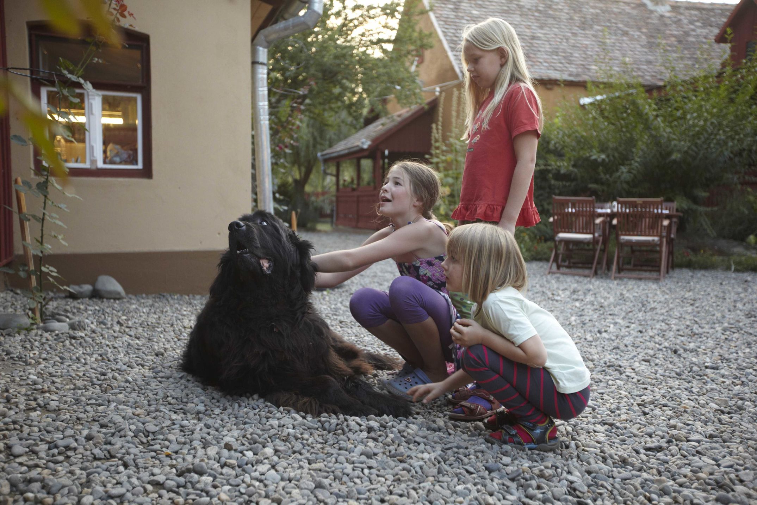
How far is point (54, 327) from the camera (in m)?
4.023
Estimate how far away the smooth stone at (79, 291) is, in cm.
545.3
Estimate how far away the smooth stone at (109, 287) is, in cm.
549.6
